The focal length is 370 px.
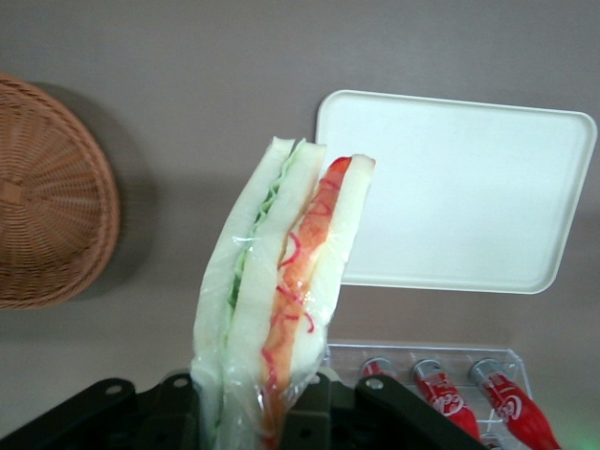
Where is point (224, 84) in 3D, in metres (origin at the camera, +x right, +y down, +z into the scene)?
(-0.096, -0.178, 0.472)

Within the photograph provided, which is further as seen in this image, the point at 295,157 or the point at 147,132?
the point at 147,132

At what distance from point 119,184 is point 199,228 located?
0.120 meters

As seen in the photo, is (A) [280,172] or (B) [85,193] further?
(B) [85,193]

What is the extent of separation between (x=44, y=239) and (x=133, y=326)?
0.172 meters

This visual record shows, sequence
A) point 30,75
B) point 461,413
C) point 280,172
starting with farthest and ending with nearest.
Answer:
point 461,413 > point 30,75 > point 280,172

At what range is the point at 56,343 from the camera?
56.0 centimetres

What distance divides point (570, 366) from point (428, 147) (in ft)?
1.462

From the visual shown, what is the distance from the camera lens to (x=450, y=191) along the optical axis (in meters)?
0.518

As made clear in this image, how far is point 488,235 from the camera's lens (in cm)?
53.8

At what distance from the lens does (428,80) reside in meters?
0.479

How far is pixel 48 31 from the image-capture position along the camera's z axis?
0.448 m

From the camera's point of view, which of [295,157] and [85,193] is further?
[85,193]

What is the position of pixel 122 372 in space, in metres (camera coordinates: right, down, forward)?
(-0.277, 0.232, 0.577)

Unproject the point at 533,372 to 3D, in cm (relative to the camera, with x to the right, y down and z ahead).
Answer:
(38.6, 24.4, 60.4)

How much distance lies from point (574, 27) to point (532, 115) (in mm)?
111

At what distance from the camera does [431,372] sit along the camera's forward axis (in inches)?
22.47

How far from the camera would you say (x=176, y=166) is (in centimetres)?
49.7

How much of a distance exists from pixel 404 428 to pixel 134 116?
0.492m

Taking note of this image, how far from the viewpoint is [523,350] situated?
1.944ft

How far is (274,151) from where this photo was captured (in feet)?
0.592

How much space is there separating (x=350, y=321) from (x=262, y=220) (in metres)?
0.459

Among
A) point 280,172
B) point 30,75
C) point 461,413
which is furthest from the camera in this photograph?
point 461,413
